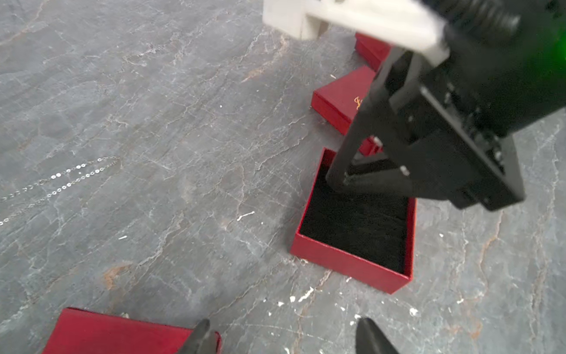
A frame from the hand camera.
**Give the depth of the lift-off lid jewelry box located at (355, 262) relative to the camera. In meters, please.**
0.205 metres

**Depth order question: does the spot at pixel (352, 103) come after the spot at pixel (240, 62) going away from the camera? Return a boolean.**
false

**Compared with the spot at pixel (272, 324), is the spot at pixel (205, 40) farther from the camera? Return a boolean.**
true

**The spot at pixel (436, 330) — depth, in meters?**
0.209 metres

